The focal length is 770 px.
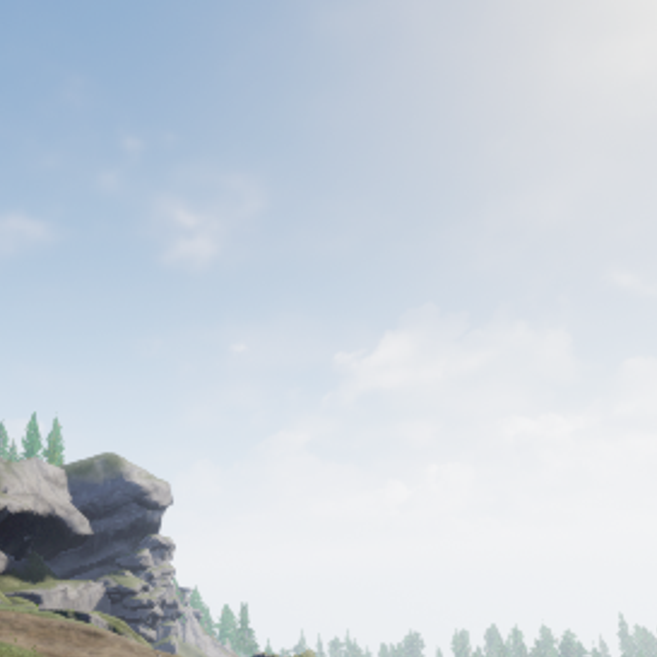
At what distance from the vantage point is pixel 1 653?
2851 centimetres

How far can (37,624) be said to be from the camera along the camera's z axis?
114ft

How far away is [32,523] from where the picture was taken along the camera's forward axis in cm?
7302

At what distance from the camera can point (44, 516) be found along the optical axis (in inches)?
2935
